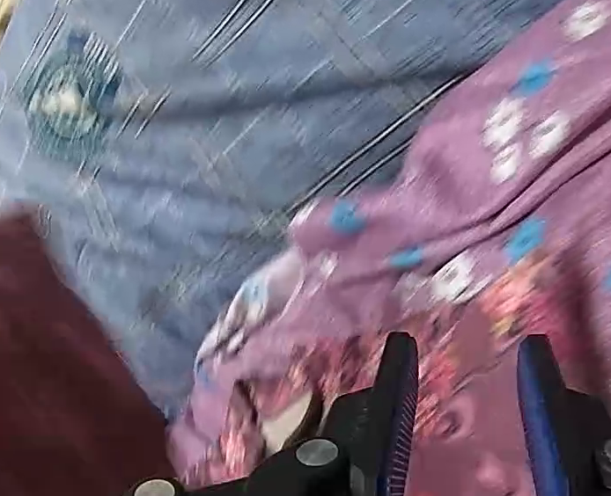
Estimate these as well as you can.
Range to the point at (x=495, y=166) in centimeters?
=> Roughly 25.7 cm
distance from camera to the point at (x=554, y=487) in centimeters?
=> Roughly 6.7 cm
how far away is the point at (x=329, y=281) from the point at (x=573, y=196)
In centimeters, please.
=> Roughly 17.2 cm
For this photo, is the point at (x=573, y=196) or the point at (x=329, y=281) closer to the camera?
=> The point at (x=573, y=196)
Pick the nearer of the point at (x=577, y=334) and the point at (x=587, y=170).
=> The point at (x=577, y=334)
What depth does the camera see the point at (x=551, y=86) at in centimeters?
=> Roughly 23.8 cm
